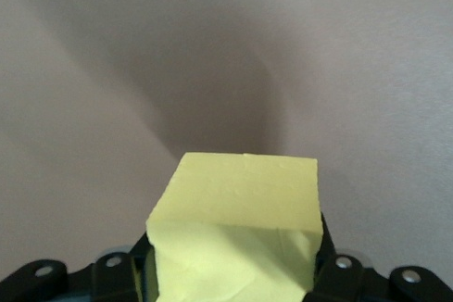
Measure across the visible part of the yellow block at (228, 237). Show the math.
Real span ≈ 6.0 cm
Edge pixels: (148, 237), (320, 237)
Span in pixels = 320 - 148 = 172 px
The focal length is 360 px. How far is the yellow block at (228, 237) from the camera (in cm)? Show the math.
Depth = focal length × real span / span in pixels = 360 × 6.0 / 172 = 12.6 cm
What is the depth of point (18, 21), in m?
0.229
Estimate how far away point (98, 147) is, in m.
0.252
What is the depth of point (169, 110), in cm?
23.4
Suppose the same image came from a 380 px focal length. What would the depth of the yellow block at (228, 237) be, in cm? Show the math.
Depth = focal length × real span / span in pixels = 380 × 6.0 / 172 = 13.3 cm
